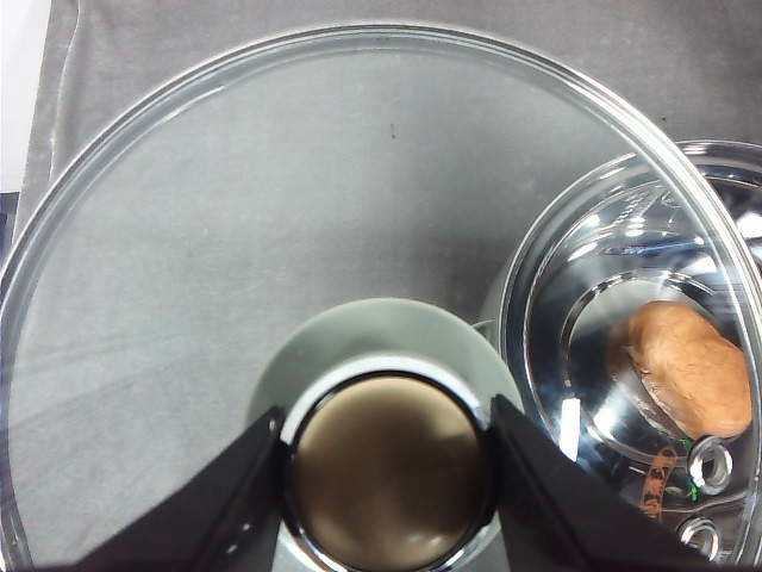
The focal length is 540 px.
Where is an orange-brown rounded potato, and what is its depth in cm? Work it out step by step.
Pixel: (694, 374)
Edge pixels: (657, 401), (724, 338)
Span in the image = sqrt((724 - 657)^2 + (401 - 338)^2) = 92 px
Physical span ≈ 5.5 cm
Distance = focal length * physical span / span in the image = 540 * 5.5 / 92 = 32.3 cm
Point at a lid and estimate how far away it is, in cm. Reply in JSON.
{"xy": [322, 169], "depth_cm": 50.1}
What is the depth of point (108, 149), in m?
0.152
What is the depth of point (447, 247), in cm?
46.8
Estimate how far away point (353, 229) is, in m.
0.482
